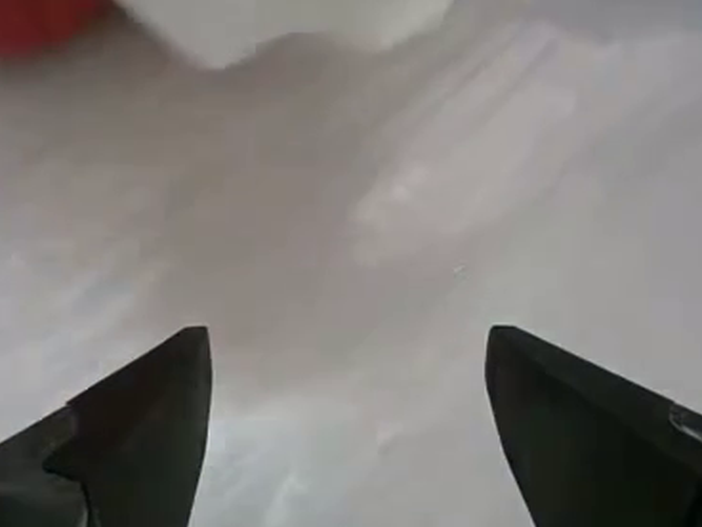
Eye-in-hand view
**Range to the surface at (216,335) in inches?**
10.3 in

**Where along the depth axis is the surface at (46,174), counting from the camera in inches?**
10.5 in

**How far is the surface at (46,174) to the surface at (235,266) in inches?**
3.8 in

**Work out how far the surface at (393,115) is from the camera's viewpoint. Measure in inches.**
12.8 in

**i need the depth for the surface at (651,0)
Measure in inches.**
15.8 in

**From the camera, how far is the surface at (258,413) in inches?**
10.0 in

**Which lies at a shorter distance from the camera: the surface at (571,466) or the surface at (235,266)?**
The surface at (571,466)

